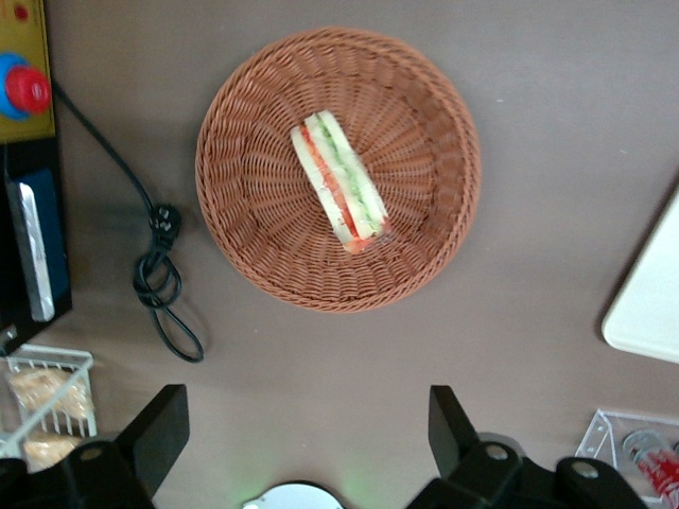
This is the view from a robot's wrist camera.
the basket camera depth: 45.5cm.
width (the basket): 29.0cm.
